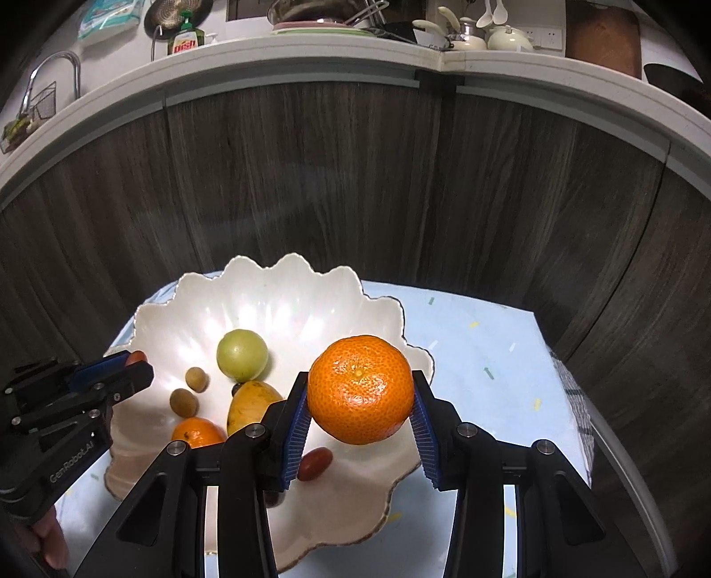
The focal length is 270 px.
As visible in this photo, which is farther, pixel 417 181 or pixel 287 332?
pixel 417 181

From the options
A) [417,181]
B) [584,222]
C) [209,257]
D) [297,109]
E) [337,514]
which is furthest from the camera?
[417,181]

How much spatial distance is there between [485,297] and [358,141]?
0.334m

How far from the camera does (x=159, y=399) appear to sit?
7.84 inches

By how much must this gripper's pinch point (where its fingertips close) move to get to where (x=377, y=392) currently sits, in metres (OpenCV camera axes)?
(0.005, -0.007, -0.039)

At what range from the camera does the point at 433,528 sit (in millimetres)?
150

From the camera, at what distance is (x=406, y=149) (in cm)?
41.8

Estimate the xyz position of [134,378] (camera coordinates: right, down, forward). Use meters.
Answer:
(-0.137, 0.044, 0.121)

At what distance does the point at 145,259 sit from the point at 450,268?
550 millimetres

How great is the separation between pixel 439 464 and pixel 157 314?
280 mm

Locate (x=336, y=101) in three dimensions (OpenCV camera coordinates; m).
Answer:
(-0.035, -0.302, 0.322)

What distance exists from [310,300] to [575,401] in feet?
1.027

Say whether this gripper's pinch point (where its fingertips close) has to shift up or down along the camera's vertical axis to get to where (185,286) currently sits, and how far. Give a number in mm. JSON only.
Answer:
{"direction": "up", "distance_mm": 57}

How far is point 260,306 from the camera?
0.916 feet

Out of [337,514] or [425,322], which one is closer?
[337,514]

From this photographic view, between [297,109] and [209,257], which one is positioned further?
[209,257]

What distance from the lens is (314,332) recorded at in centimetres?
27.3

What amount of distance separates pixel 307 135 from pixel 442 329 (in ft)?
1.079

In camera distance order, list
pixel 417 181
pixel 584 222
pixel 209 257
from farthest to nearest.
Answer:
pixel 417 181 → pixel 209 257 → pixel 584 222

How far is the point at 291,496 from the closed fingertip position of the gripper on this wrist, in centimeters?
12.1

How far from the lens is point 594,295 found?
24.0cm

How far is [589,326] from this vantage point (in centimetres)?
25.4

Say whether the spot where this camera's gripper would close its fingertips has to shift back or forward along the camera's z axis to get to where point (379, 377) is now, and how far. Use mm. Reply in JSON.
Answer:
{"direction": "back", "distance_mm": 36}

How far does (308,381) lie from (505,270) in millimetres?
378

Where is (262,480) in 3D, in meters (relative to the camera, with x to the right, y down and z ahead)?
(-0.028, 0.049, 0.063)

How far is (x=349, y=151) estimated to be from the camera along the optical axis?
38.7 centimetres

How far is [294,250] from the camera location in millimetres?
466
